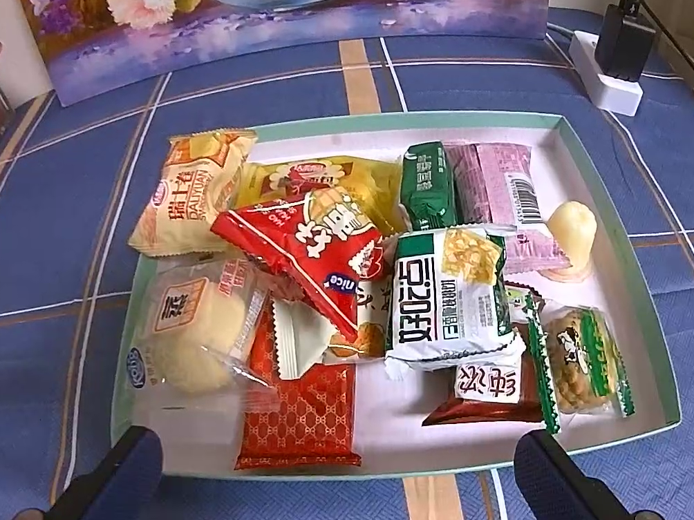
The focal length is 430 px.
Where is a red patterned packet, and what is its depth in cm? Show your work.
Location: (317, 238)
Opposite edges: (289, 275), (352, 198)
Apparent size = √((352 - 289)² + (275 - 198)²) = 99 px
Actual size ≈ 4.1 cm
Distance from the camera = focal length × actual size / apparent size = 430 × 4.1 / 99 = 17.8 cm
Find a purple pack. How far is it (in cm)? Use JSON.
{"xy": [498, 194], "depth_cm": 22.1}
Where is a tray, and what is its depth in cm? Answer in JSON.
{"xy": [202, 440], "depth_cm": 21.0}
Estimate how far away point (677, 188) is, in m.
0.261
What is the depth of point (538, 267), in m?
0.215
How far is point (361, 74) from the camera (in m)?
0.354
